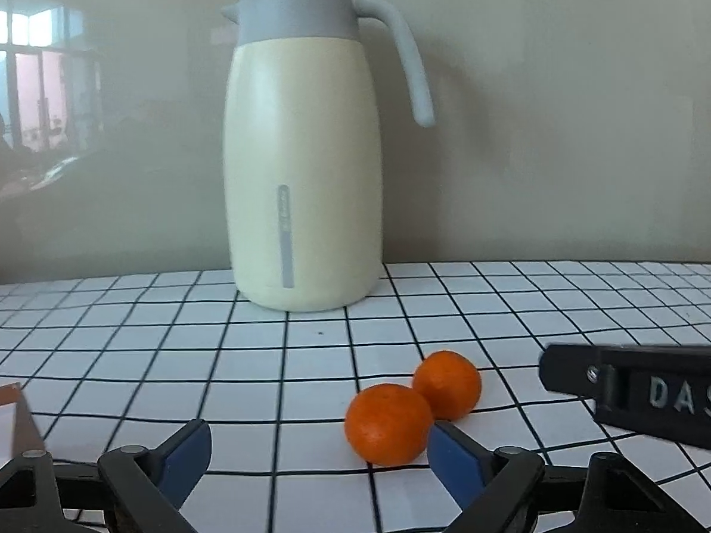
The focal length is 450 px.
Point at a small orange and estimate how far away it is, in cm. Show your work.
Location: (387, 420)
Edge pixels: (376, 464), (398, 384)
Size in the image = √((398 − 376)² + (464 − 384)²) = 83 px
Real size ≈ 3.9 cm
Distance from the camera = focal length × real size / size in the image = 450 × 3.9 / 83 = 21.1 cm
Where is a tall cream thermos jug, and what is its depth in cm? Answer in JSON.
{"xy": [301, 122], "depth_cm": 29.4}
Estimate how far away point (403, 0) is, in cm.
36.1
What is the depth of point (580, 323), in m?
0.326
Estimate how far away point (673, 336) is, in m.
0.297
